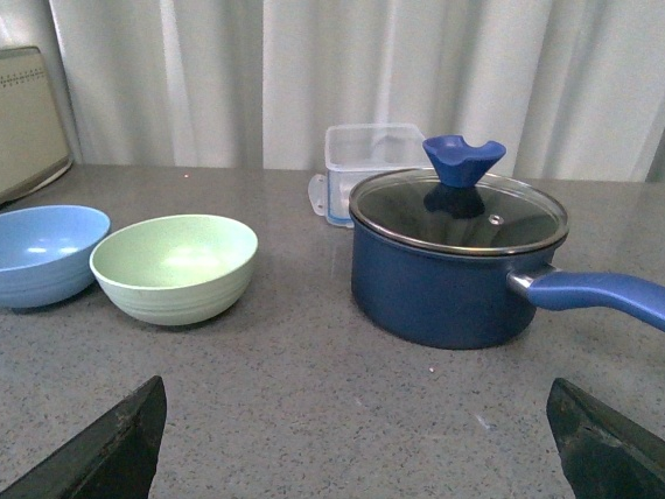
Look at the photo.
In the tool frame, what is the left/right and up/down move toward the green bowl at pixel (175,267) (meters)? It's 0.135 metres left and 0.134 metres down in the gripper's frame.
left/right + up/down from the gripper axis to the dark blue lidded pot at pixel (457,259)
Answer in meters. Move 0.089 metres right and 0.069 metres down.
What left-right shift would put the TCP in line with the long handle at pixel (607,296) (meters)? About 0.160 metres right.
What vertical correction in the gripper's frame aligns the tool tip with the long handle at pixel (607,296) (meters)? Go 0.067 metres down.
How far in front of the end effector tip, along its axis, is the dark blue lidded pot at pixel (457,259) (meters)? Roughly 0.199 metres ahead of the tips.
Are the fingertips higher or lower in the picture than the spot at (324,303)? The fingertips are lower in the picture.
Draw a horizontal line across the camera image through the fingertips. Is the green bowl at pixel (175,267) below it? No.
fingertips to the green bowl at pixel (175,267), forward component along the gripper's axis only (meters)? It's 0.309 metres.
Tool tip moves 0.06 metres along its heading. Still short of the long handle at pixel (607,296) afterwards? Yes
